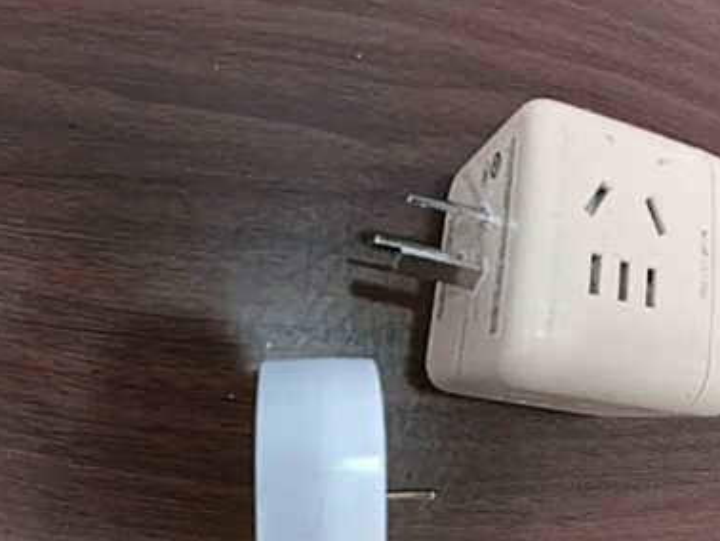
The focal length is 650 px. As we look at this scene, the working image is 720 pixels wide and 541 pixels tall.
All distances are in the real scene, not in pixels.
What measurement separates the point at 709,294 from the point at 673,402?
2.2cm

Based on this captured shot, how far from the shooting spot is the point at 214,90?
16.4cm

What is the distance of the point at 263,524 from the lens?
0.246 ft

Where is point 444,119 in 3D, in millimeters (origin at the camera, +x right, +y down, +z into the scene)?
(24, -42, 176)

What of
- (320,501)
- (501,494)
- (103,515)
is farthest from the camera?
(501,494)

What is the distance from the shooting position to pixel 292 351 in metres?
0.155

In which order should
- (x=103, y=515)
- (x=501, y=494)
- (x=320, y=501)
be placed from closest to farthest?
1. (x=320, y=501)
2. (x=103, y=515)
3. (x=501, y=494)

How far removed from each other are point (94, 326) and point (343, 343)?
0.201 feet

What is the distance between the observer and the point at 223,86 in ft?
0.541

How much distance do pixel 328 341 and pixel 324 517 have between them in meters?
0.082

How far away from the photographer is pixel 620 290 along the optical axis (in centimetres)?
11.1

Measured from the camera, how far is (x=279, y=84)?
0.551ft

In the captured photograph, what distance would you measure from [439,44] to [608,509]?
140 millimetres

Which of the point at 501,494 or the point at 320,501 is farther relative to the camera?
the point at 501,494

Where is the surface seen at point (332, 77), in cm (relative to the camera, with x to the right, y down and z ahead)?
(-0.7, -5.3, 17.2)

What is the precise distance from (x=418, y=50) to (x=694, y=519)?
6.36 inches

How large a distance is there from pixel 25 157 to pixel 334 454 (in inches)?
4.83

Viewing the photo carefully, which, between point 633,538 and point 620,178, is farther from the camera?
point 633,538

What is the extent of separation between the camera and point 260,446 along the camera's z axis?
0.079m

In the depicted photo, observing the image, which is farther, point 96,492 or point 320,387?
point 96,492

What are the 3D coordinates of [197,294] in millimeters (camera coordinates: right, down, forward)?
(-39, 6, 153)

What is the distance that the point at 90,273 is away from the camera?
14.9cm

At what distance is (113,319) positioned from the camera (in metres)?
0.148
